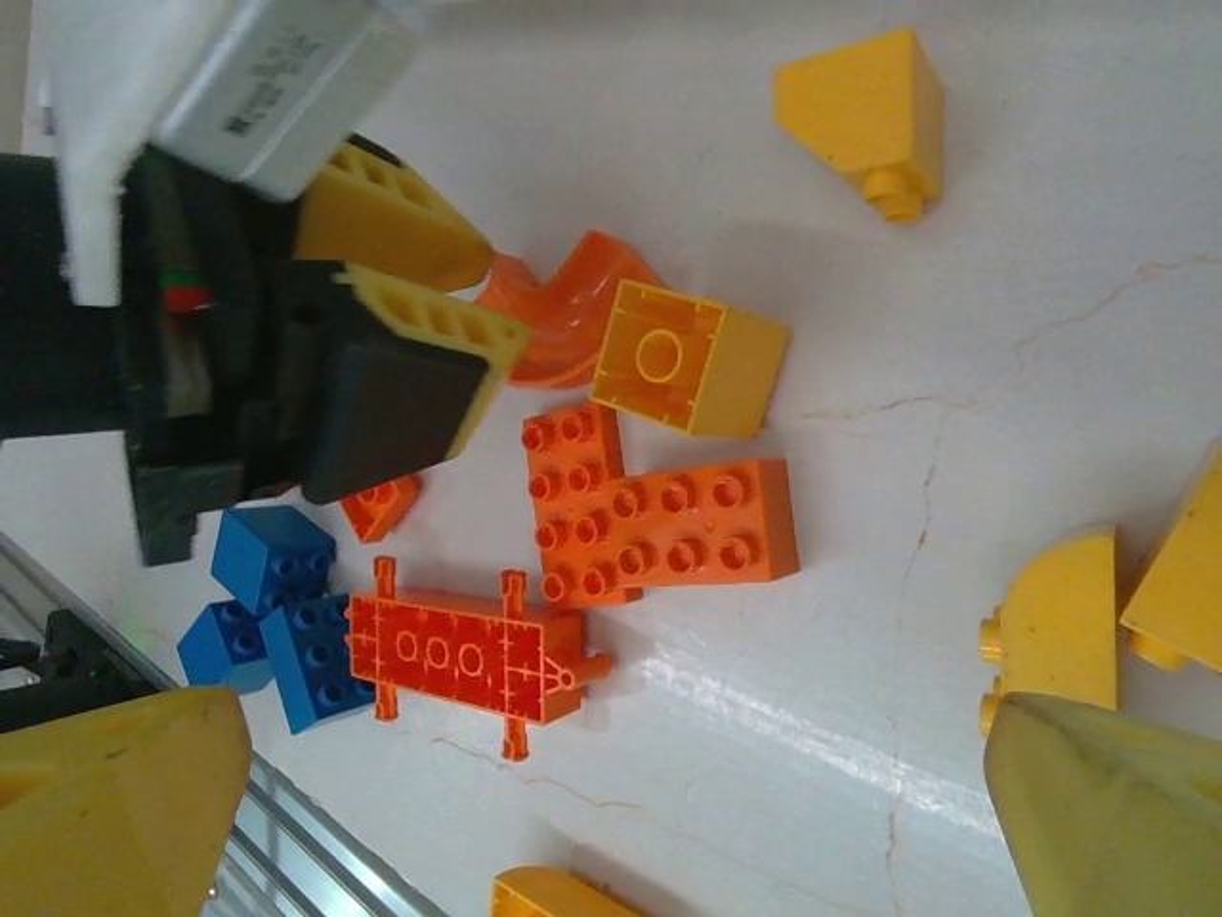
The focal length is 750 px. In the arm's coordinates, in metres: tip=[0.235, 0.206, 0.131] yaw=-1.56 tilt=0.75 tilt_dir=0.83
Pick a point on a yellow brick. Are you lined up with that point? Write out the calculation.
Yellow brick: pixel (863, 104)
Going straight down, the gripper lands at: (880, 596)
Offset right in the picture ≈ 0.006 m, ignoring height (the point only appears left of the landing spot because of the viewpoint)
Offset up in the picture ≈ 0.113 m
Picture right, in the arm's axes = (cos(yaw), sin(yaw)) = (cos(-1.56), sin(-1.56)) = (0.011, -1.000)
Picture up, in the arm's axes = (-sin(yaw), cos(yaw)) = (1.000, 0.011)
Move = offset right × picture right + offset up × picture up = 0.006 × (0.011, -1.000) + 0.113 × (1.000, 0.011) = (0.113, -0.005) m
Goal = tip + move = (0.235, 0.206) + (0.113, -0.005) = (0.348, 0.201) m
Distance to move = √(0.113² + (-0.005)²) = 0.113 m
Lined up (within 0.02 m)? 0.113 ≥ 0.02, so no
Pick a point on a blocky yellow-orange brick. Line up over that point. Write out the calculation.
Blocky yellow-orange brick: pixel (690, 363)
Going straight down, the gripper lands at: (880, 596)
Offset right in the picture ≈ -0.034 m
Offset up in the picture ≈ 0.057 m
Picture right, in the arm's axes = (cos(yaw), sin(yaw)) = (cos(-1.56), sin(-1.56)) = (0.011, -1.000)
Picture up, in the arm's axes = (-sin(yaw), cos(yaw)) = (1.000, 0.011)
Move = offset right × picture right + offset up × picture up = -0.034 × (0.011, -1.000) + 0.057 × (1.000, 0.011) = (0.057, 0.035) m
Goal = tip + move = (0.235, 0.206) + (0.057, 0.035) = (0.292, 0.241) m
Distance to move = √(0.057² + 0.035²) = 0.067 m
Lined up before the move (within 0.02 m)? 0.067 ≥ 0.02, so no
